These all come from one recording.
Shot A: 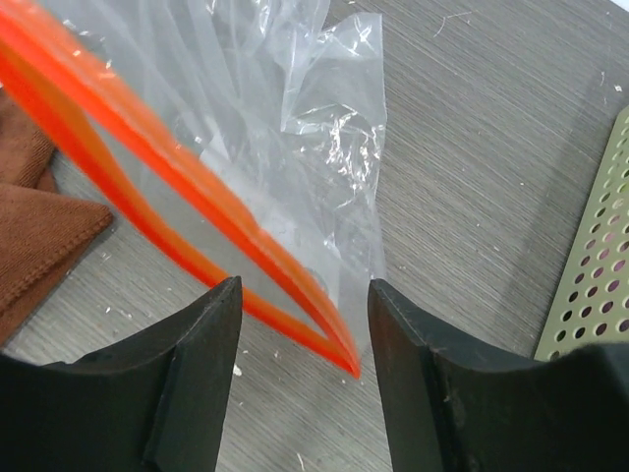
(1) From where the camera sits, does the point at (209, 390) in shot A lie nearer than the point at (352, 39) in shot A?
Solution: yes
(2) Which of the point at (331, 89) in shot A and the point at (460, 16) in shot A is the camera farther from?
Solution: the point at (460, 16) in shot A
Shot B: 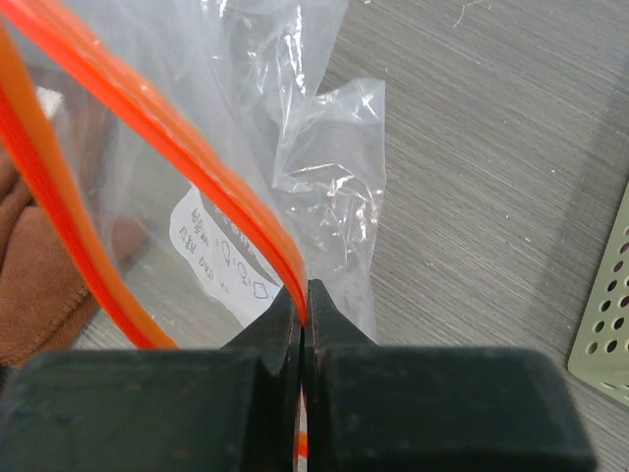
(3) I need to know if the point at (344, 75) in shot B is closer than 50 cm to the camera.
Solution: yes
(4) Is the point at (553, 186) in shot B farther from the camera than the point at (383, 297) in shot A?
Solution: yes
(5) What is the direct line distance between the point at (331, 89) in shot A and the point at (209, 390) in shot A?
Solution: 26.0 cm
